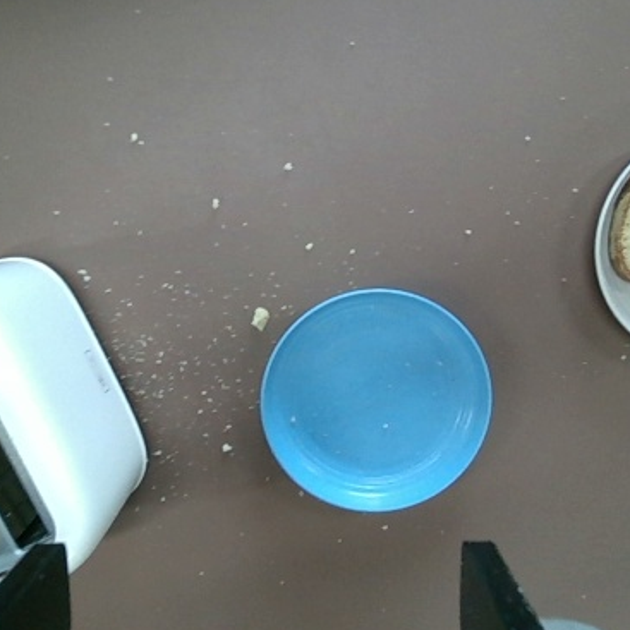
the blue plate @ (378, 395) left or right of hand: Right
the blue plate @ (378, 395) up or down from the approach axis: Down
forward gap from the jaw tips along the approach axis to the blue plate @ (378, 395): 0.42m
